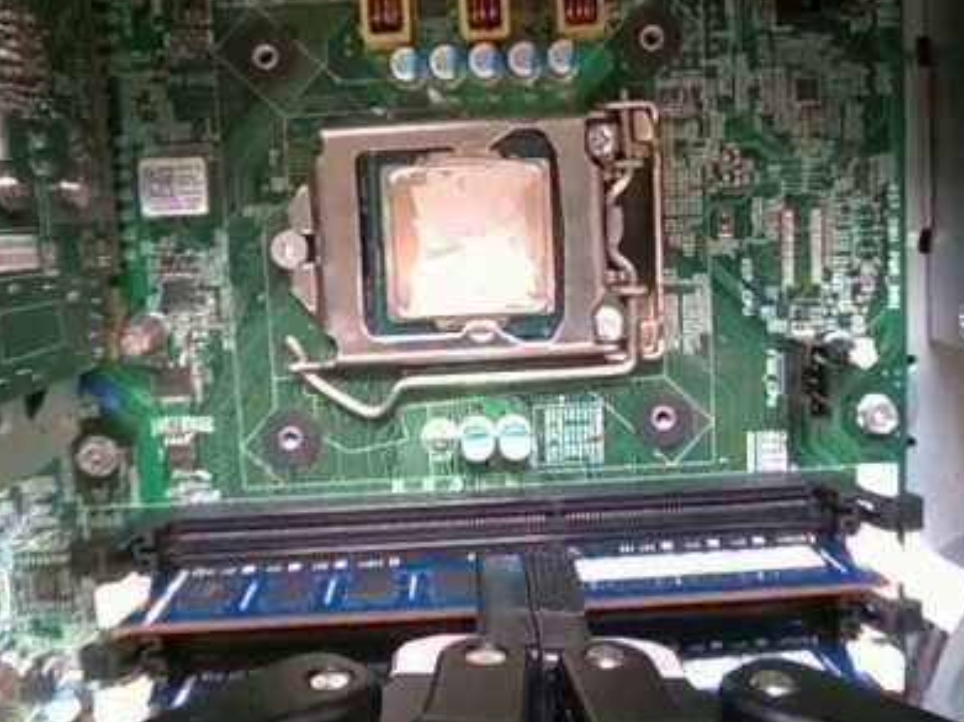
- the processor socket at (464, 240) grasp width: 2.0 inches
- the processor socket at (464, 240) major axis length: 2.9 inches
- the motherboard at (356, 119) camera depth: 7.5 inches
